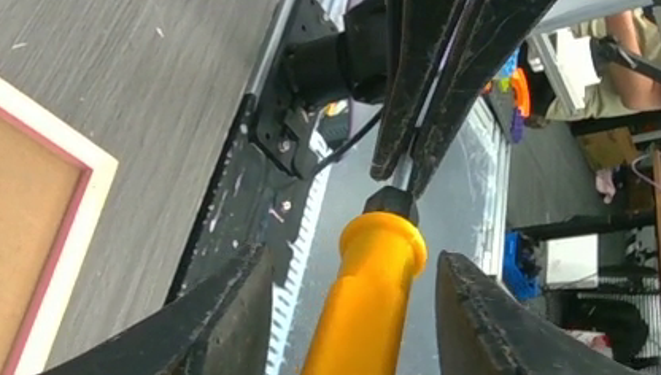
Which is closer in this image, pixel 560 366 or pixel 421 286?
pixel 560 366

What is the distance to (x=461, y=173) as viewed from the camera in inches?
39.56

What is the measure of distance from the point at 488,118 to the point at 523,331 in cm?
110.4

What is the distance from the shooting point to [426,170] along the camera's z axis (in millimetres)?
190

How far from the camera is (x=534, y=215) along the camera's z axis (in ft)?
12.48

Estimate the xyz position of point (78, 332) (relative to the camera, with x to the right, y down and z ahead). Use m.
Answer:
(-0.156, 0.090, 0.435)

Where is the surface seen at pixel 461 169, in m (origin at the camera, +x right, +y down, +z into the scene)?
(0.195, -0.027, 1.008)

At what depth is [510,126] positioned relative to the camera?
1.21m

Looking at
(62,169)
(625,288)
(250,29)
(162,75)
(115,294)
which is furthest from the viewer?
(625,288)

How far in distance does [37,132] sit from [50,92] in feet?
0.14

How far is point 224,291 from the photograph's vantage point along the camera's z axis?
11.1 cm

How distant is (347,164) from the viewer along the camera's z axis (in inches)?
28.83

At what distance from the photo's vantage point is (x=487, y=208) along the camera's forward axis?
3.538 feet

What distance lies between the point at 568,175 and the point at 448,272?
4.68 m

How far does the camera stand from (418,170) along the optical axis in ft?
0.62

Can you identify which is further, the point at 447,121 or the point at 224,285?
the point at 447,121

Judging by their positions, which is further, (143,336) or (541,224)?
(541,224)

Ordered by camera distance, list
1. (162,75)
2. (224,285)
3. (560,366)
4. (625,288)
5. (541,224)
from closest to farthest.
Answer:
(560,366), (224,285), (162,75), (625,288), (541,224)

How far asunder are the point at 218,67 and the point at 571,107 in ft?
3.94

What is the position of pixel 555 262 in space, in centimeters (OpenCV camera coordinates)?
(120.8, 40.4, 363.1)

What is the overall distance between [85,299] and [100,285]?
0.01m

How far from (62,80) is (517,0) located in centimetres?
36.8

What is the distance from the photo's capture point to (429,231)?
0.88 metres
